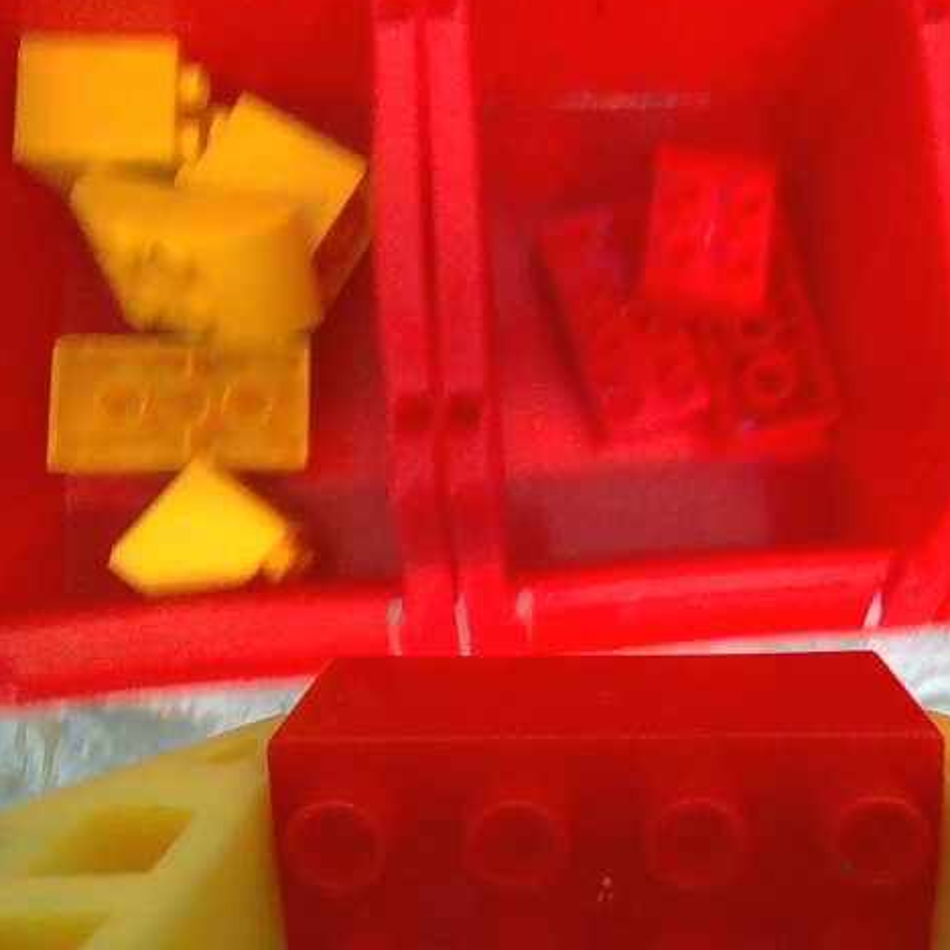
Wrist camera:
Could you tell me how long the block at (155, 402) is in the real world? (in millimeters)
around 64 millimeters
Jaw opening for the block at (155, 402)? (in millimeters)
Around 34 millimeters across.
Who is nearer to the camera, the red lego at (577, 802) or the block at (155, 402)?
Pretty sure it's the red lego.
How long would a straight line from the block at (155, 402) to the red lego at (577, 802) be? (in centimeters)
That's roughly 18 centimeters.
